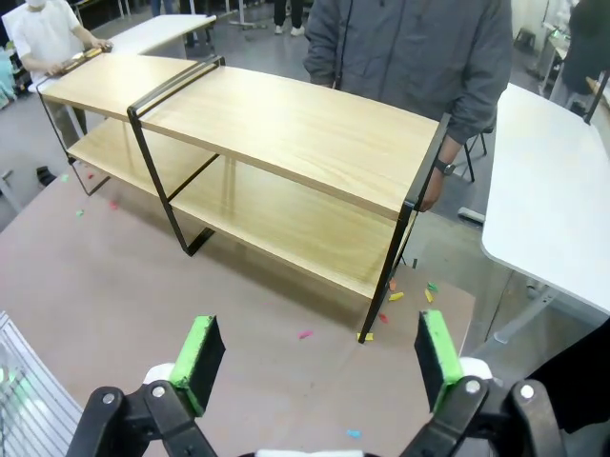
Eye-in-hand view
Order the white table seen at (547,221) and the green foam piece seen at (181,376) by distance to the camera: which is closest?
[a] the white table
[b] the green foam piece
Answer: b
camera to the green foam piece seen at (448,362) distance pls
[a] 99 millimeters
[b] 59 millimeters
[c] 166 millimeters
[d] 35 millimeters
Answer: a
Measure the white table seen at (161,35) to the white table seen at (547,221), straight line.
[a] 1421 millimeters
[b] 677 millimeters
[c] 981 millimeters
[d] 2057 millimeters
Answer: d
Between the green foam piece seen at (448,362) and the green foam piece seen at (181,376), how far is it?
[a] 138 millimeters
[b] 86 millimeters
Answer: b
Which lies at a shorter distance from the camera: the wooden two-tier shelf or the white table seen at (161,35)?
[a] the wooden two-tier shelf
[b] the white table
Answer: a
